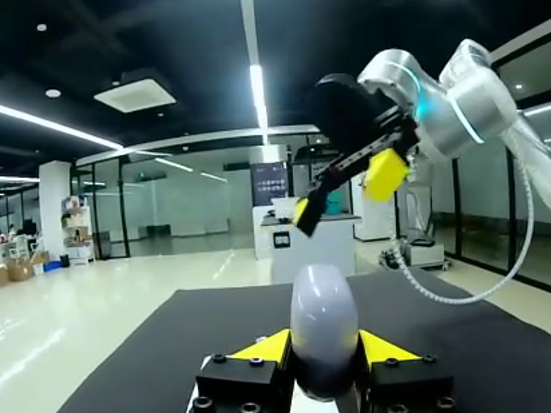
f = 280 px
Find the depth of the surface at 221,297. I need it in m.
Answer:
0.646 meters
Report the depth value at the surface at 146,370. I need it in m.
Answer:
0.327 meters
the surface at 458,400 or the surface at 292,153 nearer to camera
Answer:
the surface at 458,400
